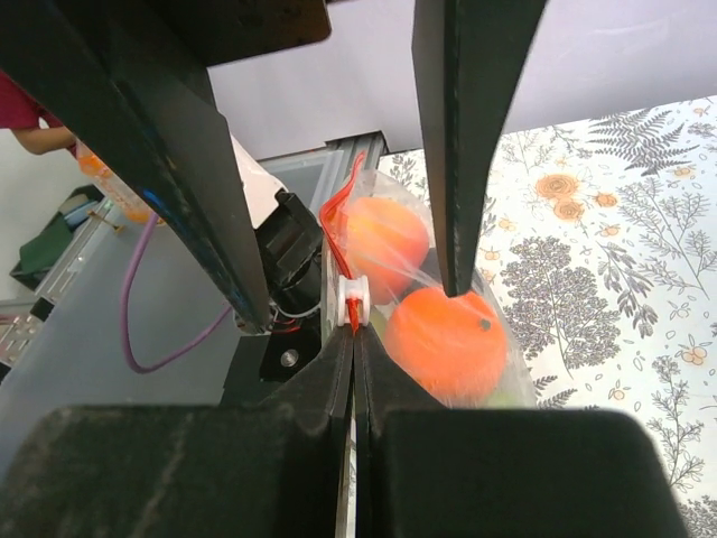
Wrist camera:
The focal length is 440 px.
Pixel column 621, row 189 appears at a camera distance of 466 millimeters.
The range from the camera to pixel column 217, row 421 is 33 millimeters.
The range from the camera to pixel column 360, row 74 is 609 millimeters.
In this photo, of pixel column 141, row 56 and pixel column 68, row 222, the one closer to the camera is pixel column 141, row 56.
